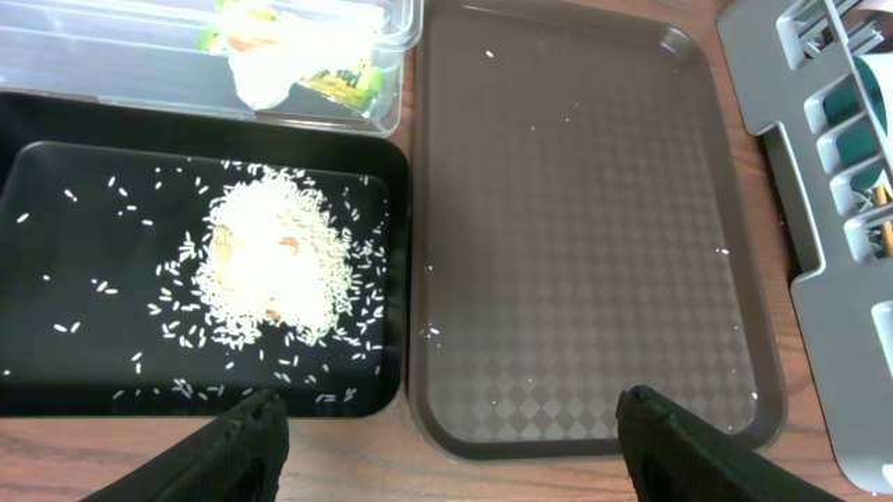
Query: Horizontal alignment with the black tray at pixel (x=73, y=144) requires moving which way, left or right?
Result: left
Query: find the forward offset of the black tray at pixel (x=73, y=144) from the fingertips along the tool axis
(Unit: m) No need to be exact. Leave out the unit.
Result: 0.24
